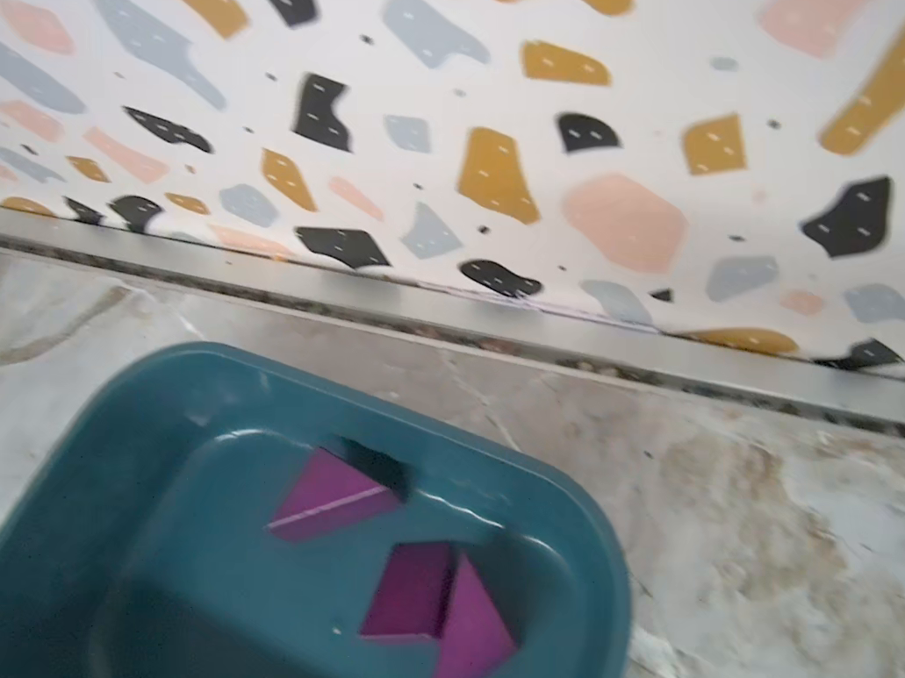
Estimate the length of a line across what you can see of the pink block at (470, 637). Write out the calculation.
Actual span ≈ 3.0 cm
Edge pixels: (442, 631), (515, 647)
Apparent span = √((515 − 442)² + (647 − 631)²) = 75 px
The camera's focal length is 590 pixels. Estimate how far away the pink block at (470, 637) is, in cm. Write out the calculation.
Distance = focal length × actual span ÷ apparent span = 590 × 3.0 ÷ 75 = 23.6 cm
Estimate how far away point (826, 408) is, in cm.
30.8
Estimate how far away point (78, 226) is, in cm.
41.7
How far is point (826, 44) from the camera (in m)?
0.182
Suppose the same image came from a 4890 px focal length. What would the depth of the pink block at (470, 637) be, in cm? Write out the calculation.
Distance = focal length × actual span ÷ apparent span = 4890 × 3.0 ÷ 75 = 195.6 cm
